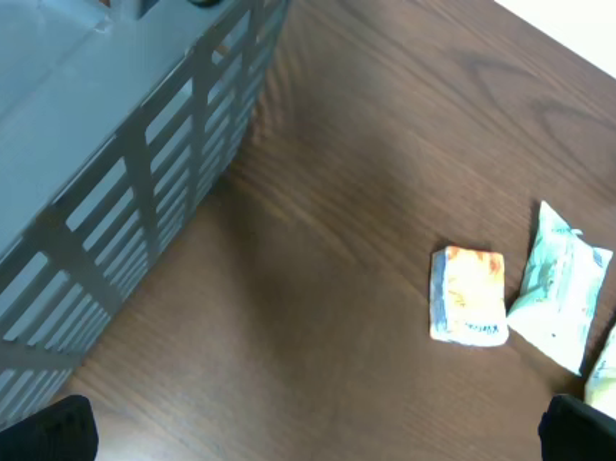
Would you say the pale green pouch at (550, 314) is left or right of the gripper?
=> right
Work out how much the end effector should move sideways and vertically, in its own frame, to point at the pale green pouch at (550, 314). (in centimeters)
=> right: 18.6, then down: 12.7
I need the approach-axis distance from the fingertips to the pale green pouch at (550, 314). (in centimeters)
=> 23.6
